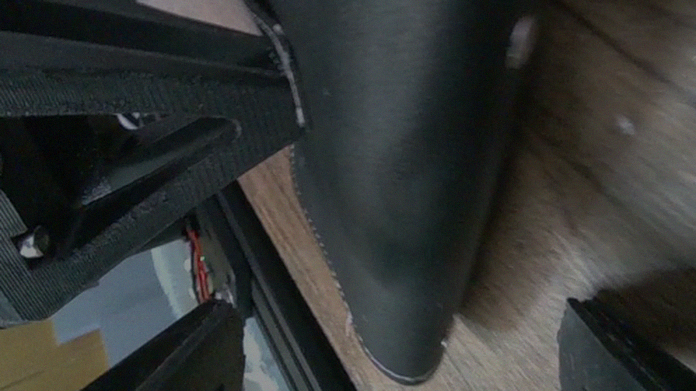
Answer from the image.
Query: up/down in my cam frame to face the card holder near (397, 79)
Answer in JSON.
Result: {"value": "up"}
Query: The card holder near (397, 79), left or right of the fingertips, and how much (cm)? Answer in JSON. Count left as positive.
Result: {"left_cm": 0.1}
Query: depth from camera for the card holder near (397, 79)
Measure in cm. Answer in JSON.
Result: {"value_cm": 7.1}
